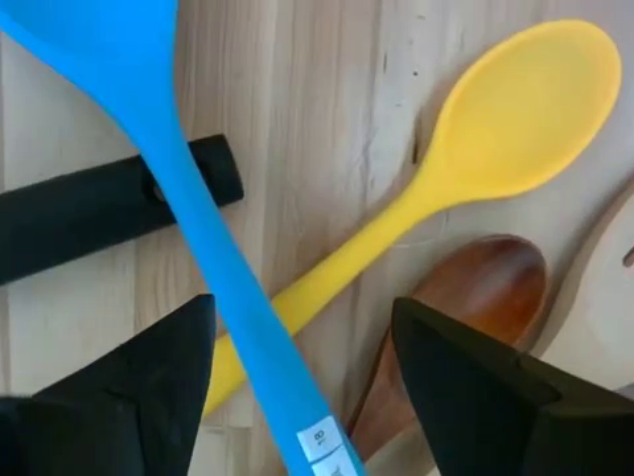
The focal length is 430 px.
From the blue spoon at column 101, row 39, the spot where the yellow spoon at column 532, row 98 is lies, in the camera's frame, 0.126 m right, 0.009 m down and 0.020 m forward.
To sit at the horizontal centre of the frame, the wooden spoon at column 485, row 284 should move left.
The answer for where the wooden spoon at column 485, row 284 is vertically in the image relative to the yellow spoon at column 532, row 98 is down.
